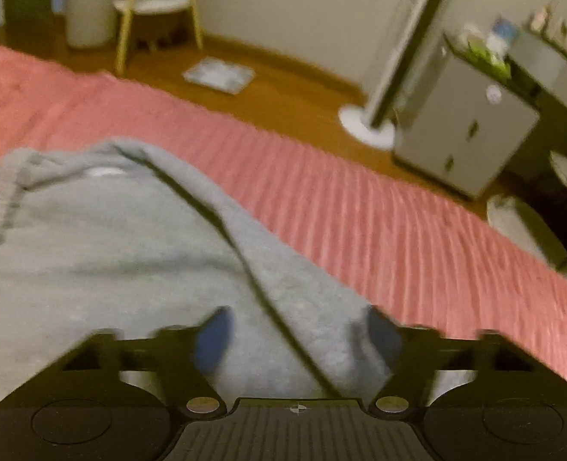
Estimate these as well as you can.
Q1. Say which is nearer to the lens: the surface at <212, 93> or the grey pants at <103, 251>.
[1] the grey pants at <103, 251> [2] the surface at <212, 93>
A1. [1]

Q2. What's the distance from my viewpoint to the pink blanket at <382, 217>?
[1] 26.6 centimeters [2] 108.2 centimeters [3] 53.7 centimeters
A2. [1]

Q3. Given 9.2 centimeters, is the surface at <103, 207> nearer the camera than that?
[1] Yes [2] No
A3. [2]

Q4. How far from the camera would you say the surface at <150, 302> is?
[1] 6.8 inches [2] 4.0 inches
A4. [1]

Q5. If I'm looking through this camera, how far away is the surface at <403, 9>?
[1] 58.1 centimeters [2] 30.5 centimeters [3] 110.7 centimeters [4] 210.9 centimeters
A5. [3]

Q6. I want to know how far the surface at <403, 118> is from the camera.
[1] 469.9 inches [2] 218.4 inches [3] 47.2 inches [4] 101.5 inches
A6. [3]

